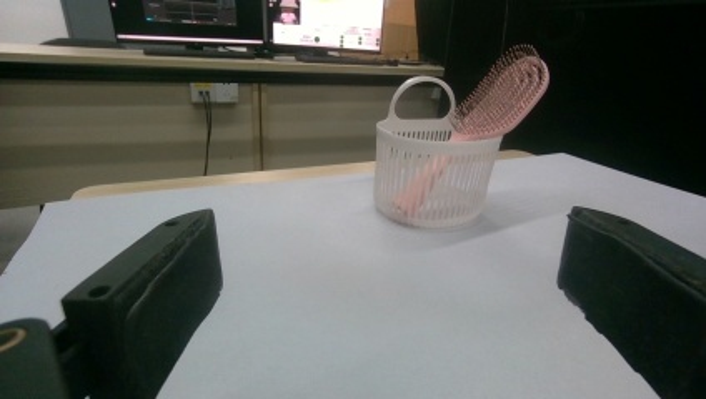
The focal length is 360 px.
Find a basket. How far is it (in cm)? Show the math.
Pixel: (432, 170)
Edge pixels: (376, 139), (491, 170)
Span in the image = √((491 - 376)² + (170 - 139)²) = 119 px
Real span ≈ 11.9 cm
Distance = focal length × real span / span in the image = 360 × 11.9 / 119 = 36.0 cm
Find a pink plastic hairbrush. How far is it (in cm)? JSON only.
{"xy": [503, 98], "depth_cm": 36.9}
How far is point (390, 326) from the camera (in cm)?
24.0
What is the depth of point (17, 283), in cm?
25.4
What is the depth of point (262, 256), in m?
0.303
